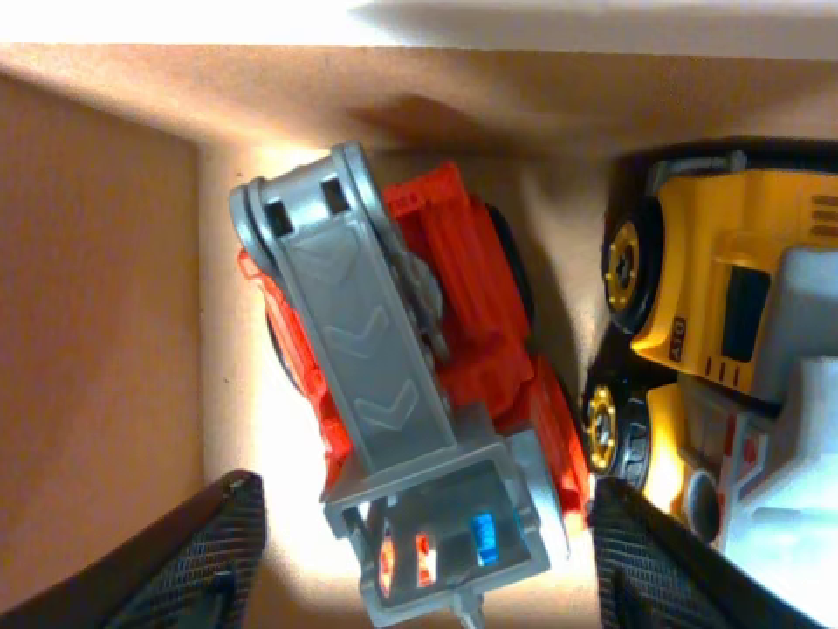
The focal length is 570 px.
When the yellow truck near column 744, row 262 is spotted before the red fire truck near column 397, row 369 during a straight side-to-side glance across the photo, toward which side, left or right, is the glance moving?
left
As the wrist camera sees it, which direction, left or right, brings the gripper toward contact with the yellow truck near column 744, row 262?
right
